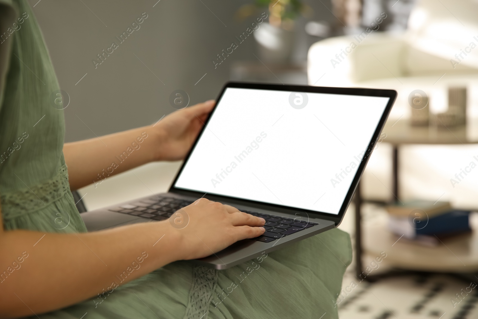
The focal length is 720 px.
Q: What's the depth to the laptop keyboard located at x=175, y=204 in centimeters?
A: Close to 86.7 centimetres.
Q: What's the depth to the laptop in centimeters?
A: Close to 85.4 centimetres.
Q: What's the depth to the plant pot in centimeters?
A: Close to 241.4 centimetres.
Q: What's the depth to the laptop screen bezel in centimeters?
A: Close to 88.8 centimetres.
Q: What's the depth to the spot at pixel x=191, y=240 in centimeters?
A: Close to 67.5 centimetres.
Q: What's the depth to the spot at pixel x=367, y=50 in centimeters?
A: Close to 209.0 centimetres.
Q: Find the distance between the spot at pixel x=410, y=256 and the camera. Use centimeters.
A: It's about 140.7 centimetres away.
